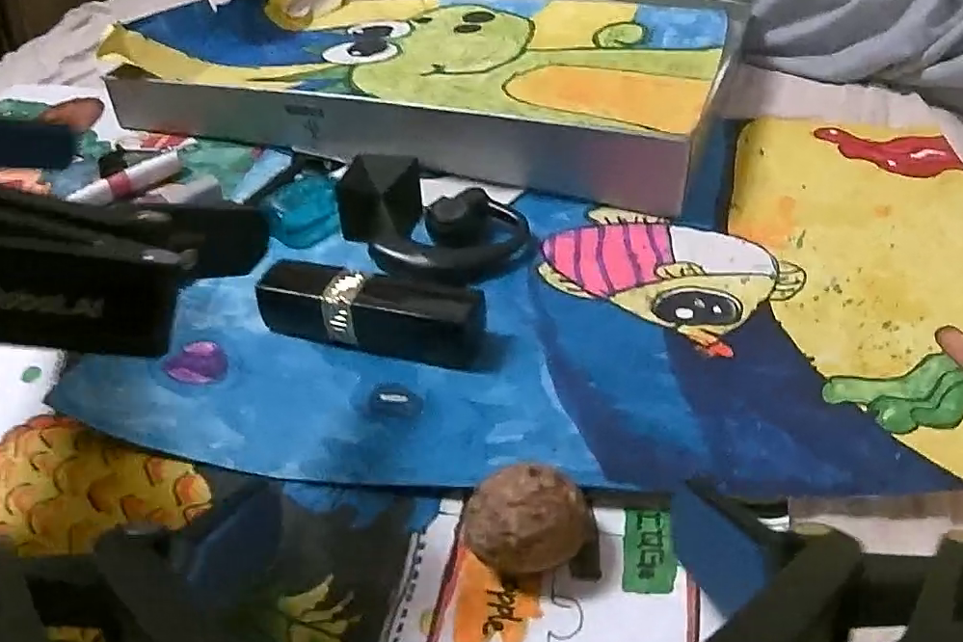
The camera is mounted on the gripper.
**In a left-right flipped copy of this picture, which side would the brown ball be on relative to the small black block near x=380, y=193, left or right?**
left

**Which direction should the brown ball be pushed, toward the camera or away from the camera, so it ends up the same distance from the lens as the black ear-hook earpiece?**
away from the camera

**To line the small black block near x=380, y=193 up vertically with the brown ball in the picture, must the small black block near x=380, y=193 slide to the left?**
no

**Which would a lidar pulse from the camera bounce back from sooner: the brown ball or the lipstick tube?**
the brown ball

